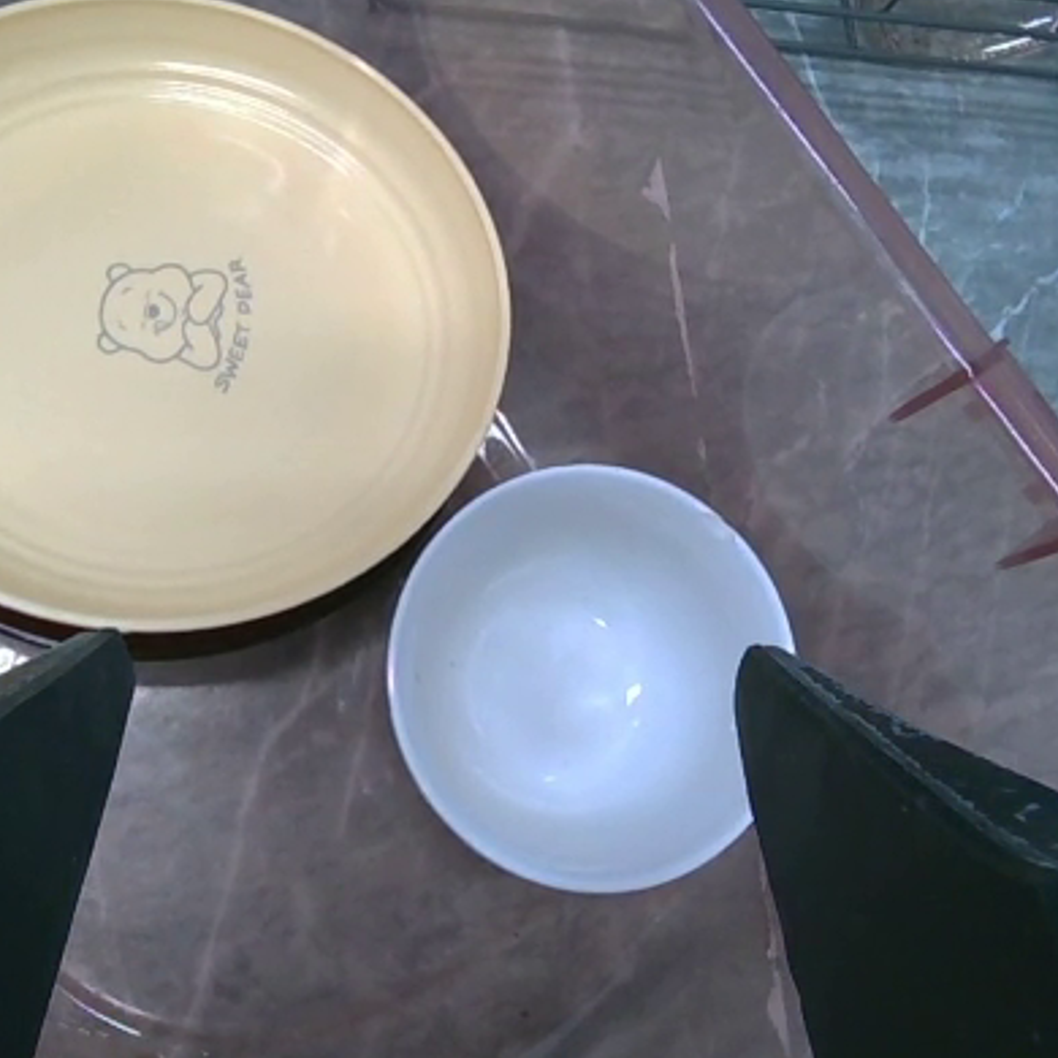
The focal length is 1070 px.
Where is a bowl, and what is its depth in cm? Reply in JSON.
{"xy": [579, 614], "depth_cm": 32.9}
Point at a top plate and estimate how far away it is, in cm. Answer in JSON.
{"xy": [139, 307], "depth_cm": 31.7}
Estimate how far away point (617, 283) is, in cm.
40.0
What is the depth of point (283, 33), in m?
0.33
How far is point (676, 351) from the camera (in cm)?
39.9
